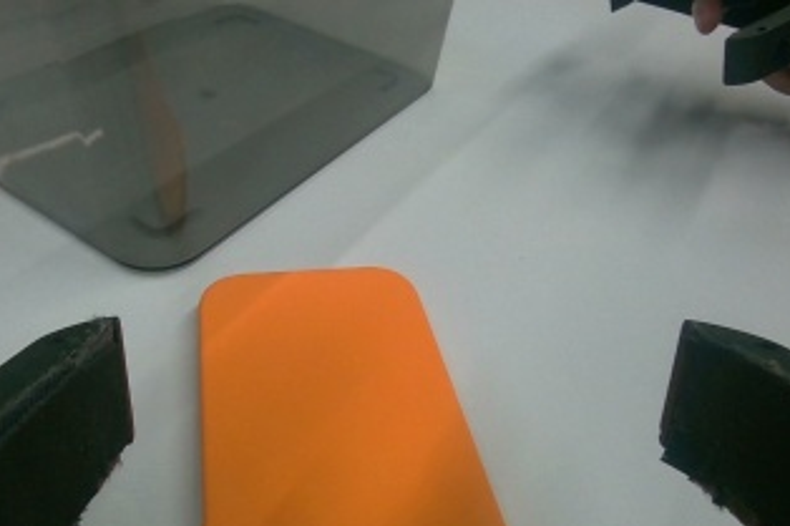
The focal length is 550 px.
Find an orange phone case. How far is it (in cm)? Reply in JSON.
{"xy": [356, 519], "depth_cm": 13.6}
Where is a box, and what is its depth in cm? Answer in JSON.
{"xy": [149, 114], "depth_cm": 15.5}
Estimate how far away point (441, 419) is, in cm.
16.0
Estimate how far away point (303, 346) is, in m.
0.172
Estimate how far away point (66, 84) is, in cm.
15.0
